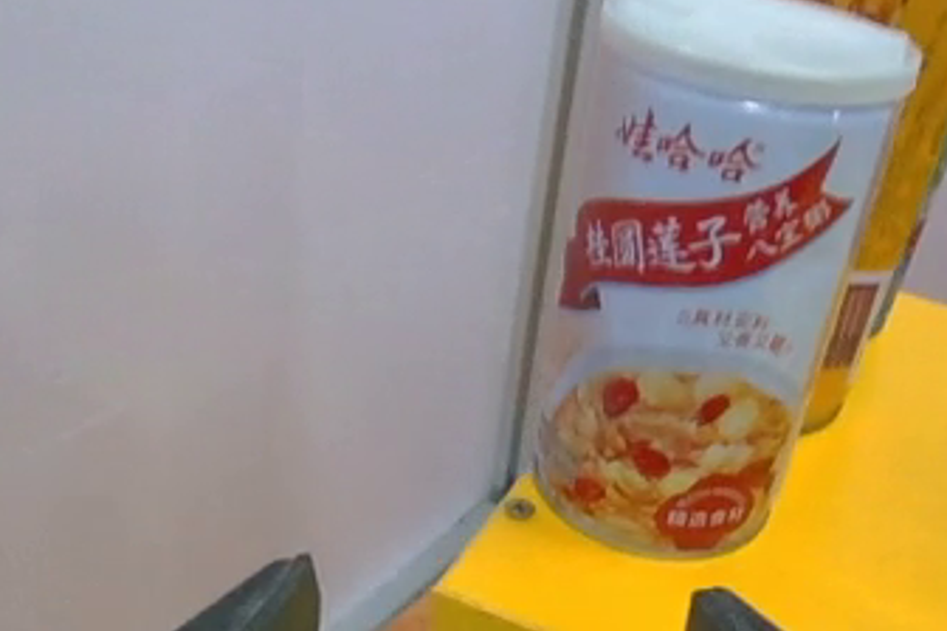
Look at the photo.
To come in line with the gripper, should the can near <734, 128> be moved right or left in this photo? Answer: Left.
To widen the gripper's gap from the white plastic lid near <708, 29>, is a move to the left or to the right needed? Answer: Left.
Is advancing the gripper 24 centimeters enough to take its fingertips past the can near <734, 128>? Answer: Yes.
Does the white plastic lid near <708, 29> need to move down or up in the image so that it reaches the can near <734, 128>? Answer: Down.
